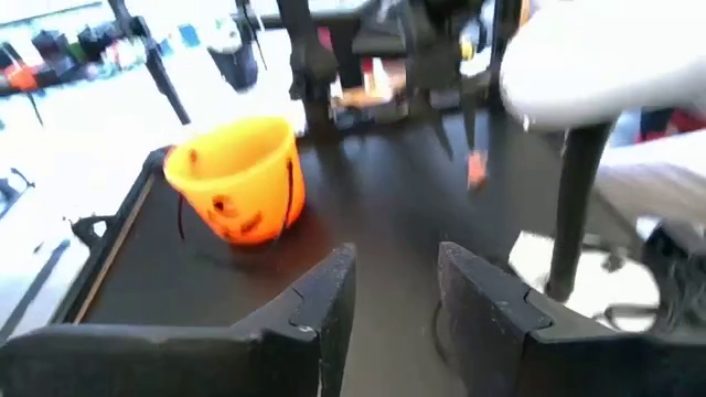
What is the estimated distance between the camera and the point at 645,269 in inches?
14.01

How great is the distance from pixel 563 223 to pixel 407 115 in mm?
485

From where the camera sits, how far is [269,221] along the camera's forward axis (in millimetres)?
487

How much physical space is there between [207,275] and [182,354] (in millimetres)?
507

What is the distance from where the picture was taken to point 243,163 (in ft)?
1.868

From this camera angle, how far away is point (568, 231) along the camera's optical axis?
27.7 centimetres

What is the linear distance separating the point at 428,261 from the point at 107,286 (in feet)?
1.509

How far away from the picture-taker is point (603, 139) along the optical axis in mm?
211

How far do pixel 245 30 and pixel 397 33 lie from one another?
1.625ft

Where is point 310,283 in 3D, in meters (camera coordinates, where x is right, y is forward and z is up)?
(-0.010, 0.079, -0.018)

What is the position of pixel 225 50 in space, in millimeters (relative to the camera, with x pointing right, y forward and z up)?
(-1055, 2864, 1226)

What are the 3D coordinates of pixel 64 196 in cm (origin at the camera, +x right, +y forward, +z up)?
(-194.0, 234.8, 3.5)

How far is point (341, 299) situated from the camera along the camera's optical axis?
0.083 metres

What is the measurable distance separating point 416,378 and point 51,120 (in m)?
4.171

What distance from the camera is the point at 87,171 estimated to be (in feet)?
8.362

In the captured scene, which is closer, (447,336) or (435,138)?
(447,336)

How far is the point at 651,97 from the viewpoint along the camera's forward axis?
0.510ft

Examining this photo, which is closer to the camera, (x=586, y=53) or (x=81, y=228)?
(x=586, y=53)

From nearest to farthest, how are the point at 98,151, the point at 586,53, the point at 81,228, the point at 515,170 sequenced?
the point at 586,53 → the point at 515,170 → the point at 81,228 → the point at 98,151

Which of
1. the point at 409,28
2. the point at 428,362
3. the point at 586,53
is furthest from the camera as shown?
the point at 409,28

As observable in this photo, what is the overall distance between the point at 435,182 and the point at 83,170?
2.927 m

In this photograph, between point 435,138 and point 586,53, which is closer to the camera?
point 586,53

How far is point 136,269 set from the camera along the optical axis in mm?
529
